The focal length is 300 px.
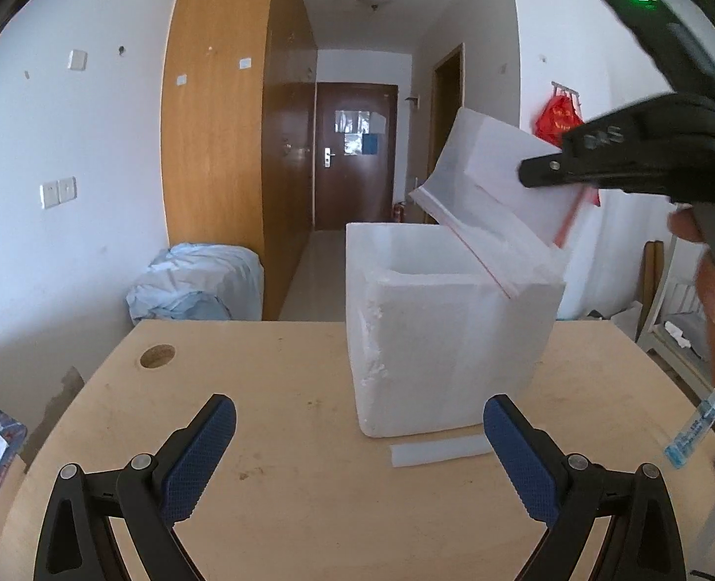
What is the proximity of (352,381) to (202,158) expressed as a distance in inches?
57.75

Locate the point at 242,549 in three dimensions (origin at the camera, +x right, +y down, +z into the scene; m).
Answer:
(-0.085, 0.187, 0.149)

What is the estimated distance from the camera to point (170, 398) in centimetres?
28.6

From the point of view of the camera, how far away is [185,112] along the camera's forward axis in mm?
1176

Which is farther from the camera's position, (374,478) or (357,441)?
(357,441)

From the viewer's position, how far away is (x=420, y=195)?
10.09 inches

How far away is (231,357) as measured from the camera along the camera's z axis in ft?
1.20

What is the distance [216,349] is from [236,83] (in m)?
1.40

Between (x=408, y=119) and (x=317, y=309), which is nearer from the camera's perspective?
(x=317, y=309)

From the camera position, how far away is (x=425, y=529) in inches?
6.81

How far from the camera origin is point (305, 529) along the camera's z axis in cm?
17.3

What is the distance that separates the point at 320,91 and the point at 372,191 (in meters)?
1.51

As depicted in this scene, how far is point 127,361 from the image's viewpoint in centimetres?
33.5

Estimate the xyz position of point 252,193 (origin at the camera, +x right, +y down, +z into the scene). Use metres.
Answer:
(-0.522, -0.491, 1.402)

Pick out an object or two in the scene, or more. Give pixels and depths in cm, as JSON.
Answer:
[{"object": "table", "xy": [268, 524], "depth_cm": 17.3}, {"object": "zip bag", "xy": [495, 198], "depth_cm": 19.6}, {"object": "foam box", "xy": [446, 331], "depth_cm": 21.3}]

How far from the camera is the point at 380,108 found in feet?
10.96

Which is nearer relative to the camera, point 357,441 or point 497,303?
point 497,303

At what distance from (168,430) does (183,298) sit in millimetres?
974
